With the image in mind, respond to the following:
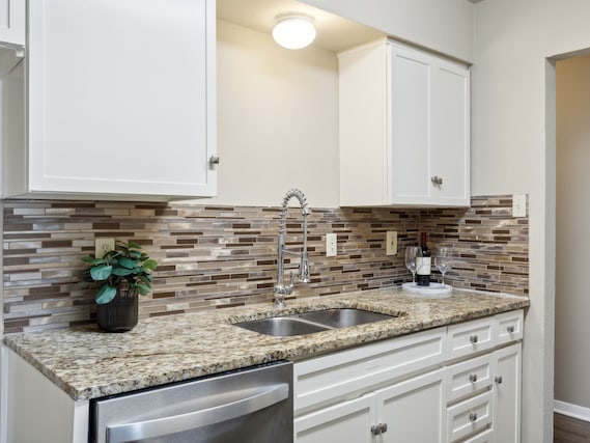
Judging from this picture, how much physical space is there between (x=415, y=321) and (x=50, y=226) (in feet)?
4.17

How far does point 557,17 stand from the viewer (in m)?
2.36

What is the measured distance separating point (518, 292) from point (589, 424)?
1.24 meters

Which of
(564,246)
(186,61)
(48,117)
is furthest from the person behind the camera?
(564,246)

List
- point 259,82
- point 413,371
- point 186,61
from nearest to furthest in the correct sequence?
point 186,61 < point 413,371 < point 259,82

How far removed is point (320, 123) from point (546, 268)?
4.14 feet

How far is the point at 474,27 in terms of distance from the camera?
2.67 meters

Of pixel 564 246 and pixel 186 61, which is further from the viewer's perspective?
pixel 564 246

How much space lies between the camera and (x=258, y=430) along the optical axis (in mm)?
1324

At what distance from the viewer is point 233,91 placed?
2066mm

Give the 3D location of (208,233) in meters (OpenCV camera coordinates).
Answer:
(-0.34, 0.05, 1.97)

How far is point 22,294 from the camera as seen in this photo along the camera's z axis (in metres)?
1.53

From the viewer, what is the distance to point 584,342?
3120 millimetres

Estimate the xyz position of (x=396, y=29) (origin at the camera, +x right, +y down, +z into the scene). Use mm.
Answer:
(453, -855, 2250)

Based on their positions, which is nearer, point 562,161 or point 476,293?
point 476,293

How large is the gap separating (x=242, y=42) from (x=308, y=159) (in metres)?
0.59

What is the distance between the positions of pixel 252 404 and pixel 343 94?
1628 millimetres

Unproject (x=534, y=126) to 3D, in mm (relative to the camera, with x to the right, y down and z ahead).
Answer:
(1146, -457, 2423)

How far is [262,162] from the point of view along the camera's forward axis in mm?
2167

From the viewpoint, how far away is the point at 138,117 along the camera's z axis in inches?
56.7

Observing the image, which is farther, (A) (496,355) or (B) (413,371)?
(A) (496,355)

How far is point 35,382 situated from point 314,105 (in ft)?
5.37

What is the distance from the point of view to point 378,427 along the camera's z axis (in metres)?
1.69
